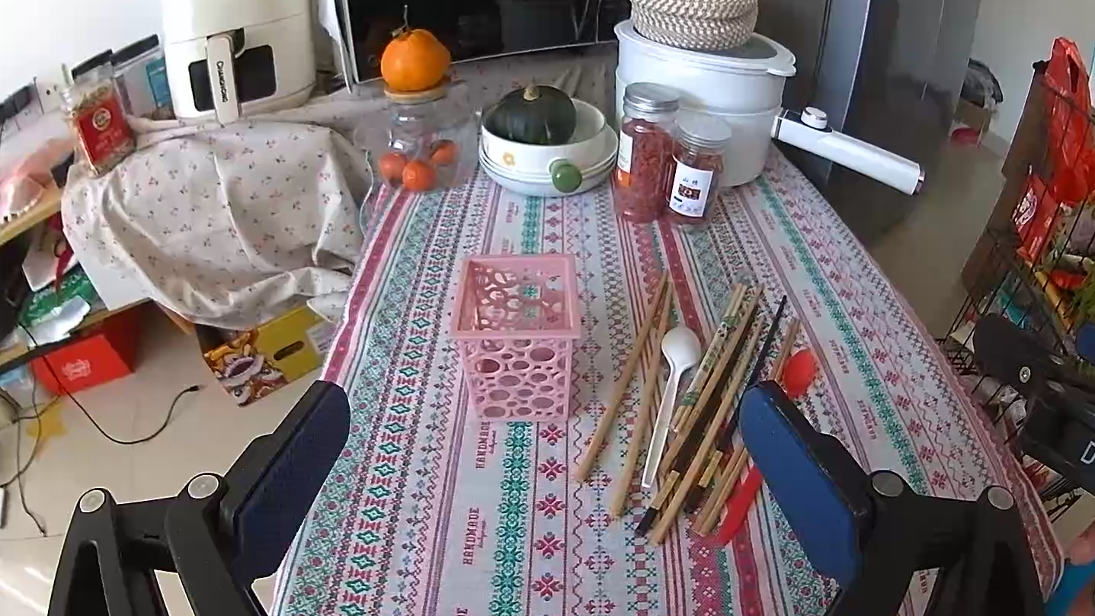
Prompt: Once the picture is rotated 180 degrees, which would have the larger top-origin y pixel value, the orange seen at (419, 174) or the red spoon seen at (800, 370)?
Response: the orange

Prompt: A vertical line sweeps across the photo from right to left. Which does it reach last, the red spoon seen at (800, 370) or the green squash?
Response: the green squash

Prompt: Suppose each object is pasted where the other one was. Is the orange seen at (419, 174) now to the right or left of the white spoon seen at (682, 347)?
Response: right

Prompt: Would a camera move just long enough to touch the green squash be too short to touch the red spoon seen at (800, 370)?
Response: no

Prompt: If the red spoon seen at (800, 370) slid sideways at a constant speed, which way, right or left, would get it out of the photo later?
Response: left

